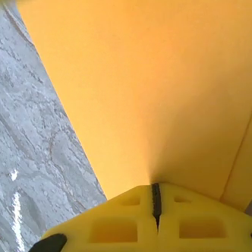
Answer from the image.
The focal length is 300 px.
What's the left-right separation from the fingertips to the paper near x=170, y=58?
right: 3 millimetres
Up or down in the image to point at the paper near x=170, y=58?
up
